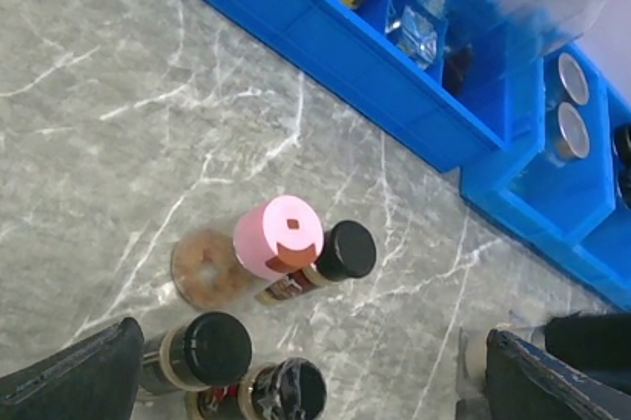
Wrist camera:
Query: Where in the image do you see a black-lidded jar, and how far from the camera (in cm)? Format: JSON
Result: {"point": [344, 250], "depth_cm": 40}
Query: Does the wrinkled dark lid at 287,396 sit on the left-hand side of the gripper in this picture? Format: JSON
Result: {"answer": true}
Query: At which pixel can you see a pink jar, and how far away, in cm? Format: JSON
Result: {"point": [277, 236], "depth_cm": 36}
